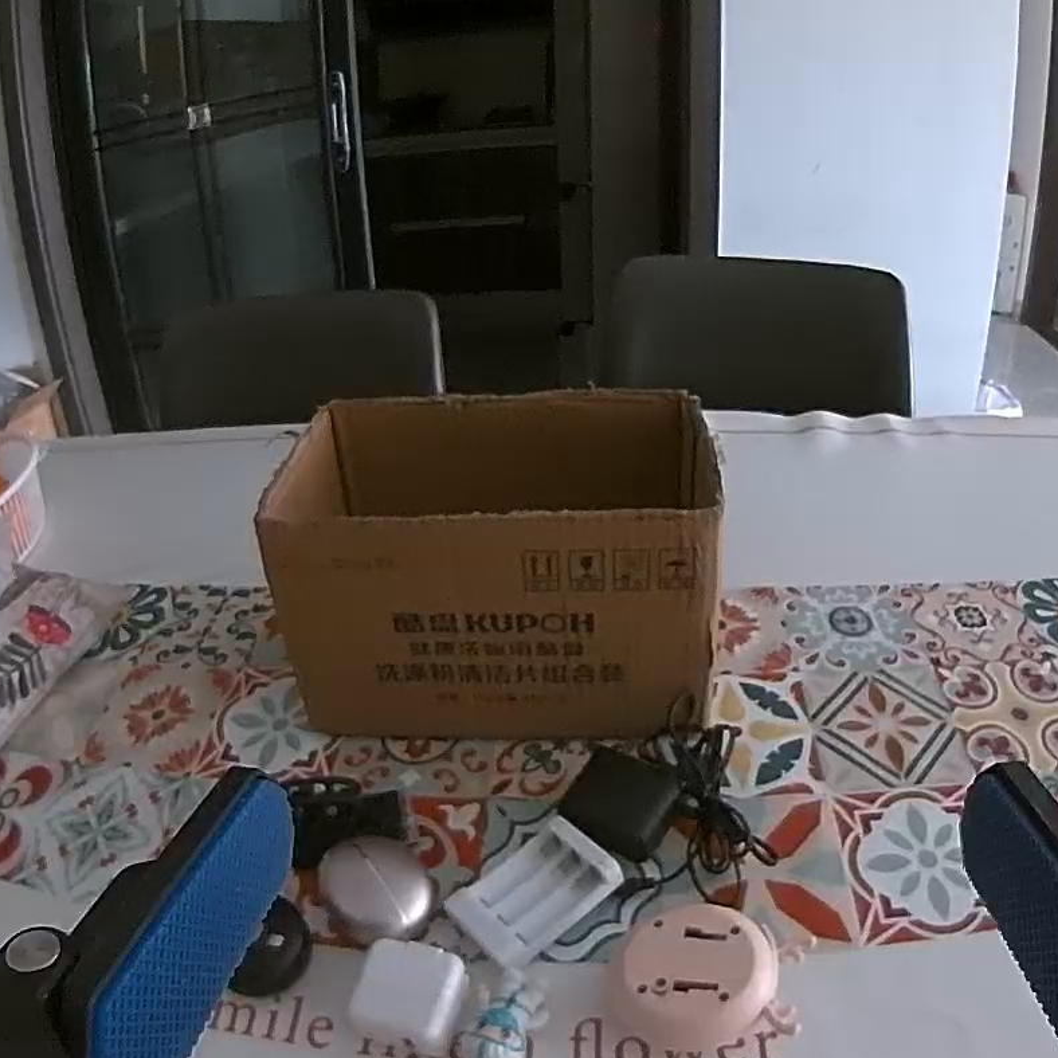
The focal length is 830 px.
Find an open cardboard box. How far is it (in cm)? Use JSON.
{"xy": [498, 599], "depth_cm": 39.6}
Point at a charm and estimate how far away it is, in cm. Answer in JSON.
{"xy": [506, 1034], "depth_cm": 28.8}
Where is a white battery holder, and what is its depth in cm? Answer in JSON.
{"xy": [535, 885], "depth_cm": 36.6}
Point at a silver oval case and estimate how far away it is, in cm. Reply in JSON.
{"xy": [377, 889], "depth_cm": 34.3}
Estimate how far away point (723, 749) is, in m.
0.426
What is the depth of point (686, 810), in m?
0.397
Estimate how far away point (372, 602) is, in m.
0.398
